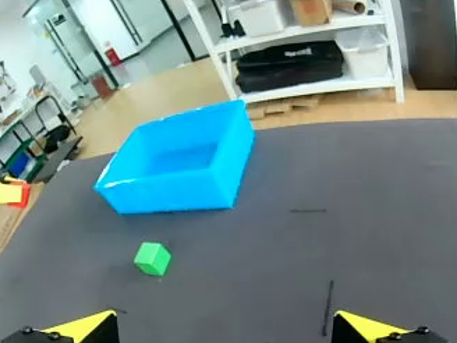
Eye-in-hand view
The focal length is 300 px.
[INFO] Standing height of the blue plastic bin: 7 centimetres.
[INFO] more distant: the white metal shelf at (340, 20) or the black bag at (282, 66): The black bag.
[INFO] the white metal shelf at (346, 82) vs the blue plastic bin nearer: The blue plastic bin.
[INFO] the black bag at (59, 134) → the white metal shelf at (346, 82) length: 333 centimetres.
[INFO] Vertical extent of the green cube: 3 centimetres.
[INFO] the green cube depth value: 35 centimetres.
